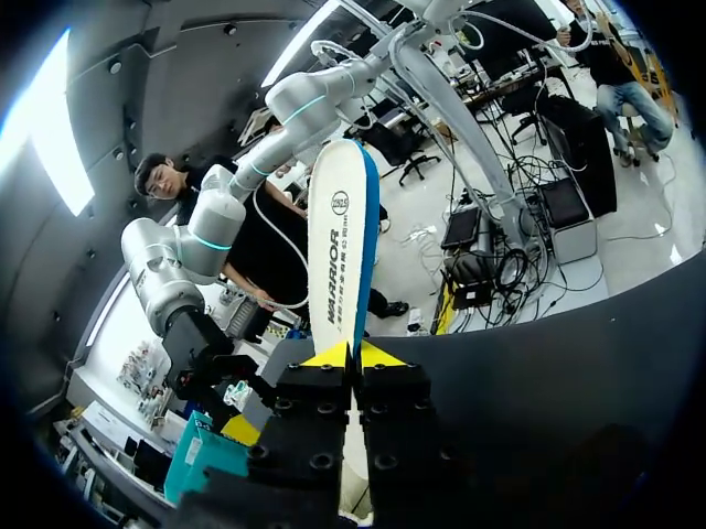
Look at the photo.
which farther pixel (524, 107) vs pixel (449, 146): Pixel (449, 146).
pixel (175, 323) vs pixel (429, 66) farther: Pixel (429, 66).
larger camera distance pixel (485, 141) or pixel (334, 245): Pixel (485, 141).
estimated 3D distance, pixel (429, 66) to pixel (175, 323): 0.980 meters.
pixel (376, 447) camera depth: 0.050 meters.
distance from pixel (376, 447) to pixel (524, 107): 2.408 meters.
